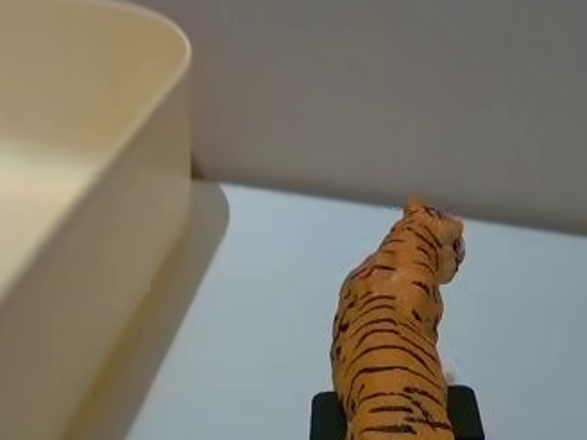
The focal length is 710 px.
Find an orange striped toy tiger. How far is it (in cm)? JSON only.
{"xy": [392, 372], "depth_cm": 15.8}
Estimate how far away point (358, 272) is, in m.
0.178
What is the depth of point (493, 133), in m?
0.302
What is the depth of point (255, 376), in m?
0.250
